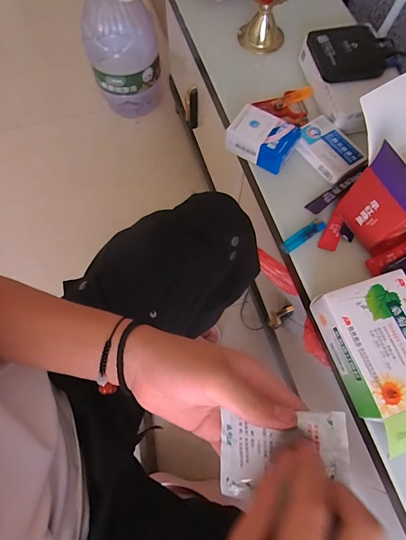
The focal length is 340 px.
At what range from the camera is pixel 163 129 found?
1.201 m

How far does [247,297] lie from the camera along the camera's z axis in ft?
3.144

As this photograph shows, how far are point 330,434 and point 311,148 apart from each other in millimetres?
471

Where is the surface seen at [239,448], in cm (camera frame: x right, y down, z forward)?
(2.5, 12.7, 24.3)

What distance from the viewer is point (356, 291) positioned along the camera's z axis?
0.428 meters

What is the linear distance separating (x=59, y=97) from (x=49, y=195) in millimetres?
402

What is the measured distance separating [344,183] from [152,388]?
17.89 inches

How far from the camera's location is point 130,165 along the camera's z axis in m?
1.166

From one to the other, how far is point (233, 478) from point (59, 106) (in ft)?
4.313

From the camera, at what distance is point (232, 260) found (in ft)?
1.593

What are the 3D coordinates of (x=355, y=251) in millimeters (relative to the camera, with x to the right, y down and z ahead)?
(228, -29, 515)

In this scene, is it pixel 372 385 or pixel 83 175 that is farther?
pixel 83 175

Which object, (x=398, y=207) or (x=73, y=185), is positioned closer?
(x=398, y=207)

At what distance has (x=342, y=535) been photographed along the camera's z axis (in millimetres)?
173

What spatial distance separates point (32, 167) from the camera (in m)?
1.113

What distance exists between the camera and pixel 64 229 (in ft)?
3.368

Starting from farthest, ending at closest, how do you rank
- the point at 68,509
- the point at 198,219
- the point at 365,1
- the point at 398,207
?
1. the point at 365,1
2. the point at 198,219
3. the point at 398,207
4. the point at 68,509

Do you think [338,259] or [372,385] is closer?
[372,385]

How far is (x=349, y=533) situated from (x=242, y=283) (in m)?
0.352

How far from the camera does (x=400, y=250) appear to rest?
0.504 m

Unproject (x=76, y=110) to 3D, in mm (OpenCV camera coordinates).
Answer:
(-441, -558, 1195)

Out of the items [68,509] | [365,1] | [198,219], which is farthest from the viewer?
[365,1]

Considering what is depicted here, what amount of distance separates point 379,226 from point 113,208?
0.811 m
